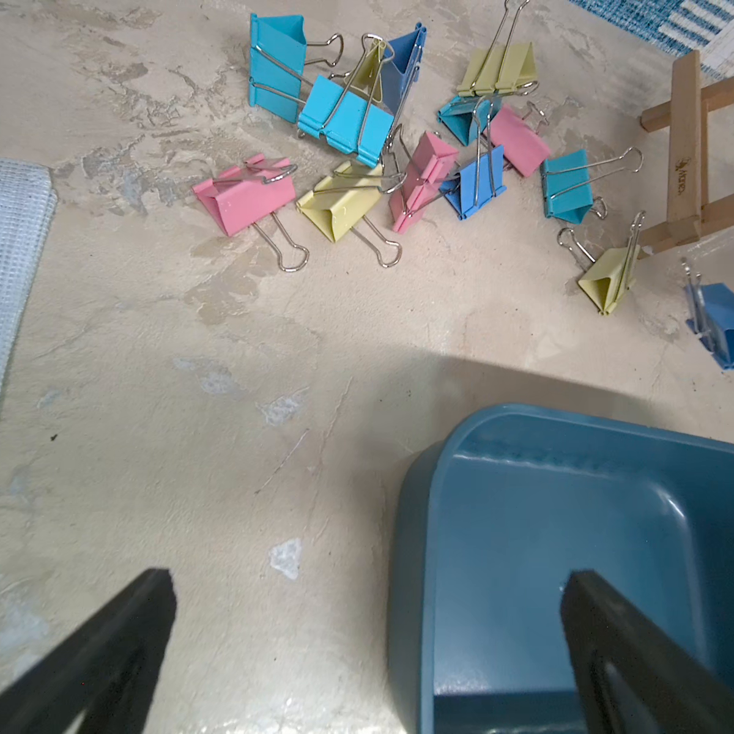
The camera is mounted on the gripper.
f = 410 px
If this image were shown on a transparent display and viewed from its back, is the blue binder clip at (x=280, y=44) to the left or right of the pink binder clip at (x=525, y=148)?
1: left
2: right
Answer:
2
When packing items in order from the camera's right side to its left side, would the gripper be packed before the blue binder clip at (x=280, y=44)?
1: yes
2: no
Answer:
1
